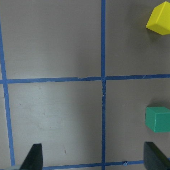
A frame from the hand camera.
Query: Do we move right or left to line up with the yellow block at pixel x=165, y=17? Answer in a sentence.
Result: Relative to the gripper, the yellow block at pixel x=165, y=17 is on the right.
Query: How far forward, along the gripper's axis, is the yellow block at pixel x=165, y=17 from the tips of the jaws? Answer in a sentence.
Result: The forward distance from the fingertips along the approach axis to the yellow block at pixel x=165, y=17 is 21.5 centimeters.
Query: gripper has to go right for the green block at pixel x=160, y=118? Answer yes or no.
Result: Yes.
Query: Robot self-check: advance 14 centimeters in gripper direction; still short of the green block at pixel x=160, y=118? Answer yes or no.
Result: Yes.
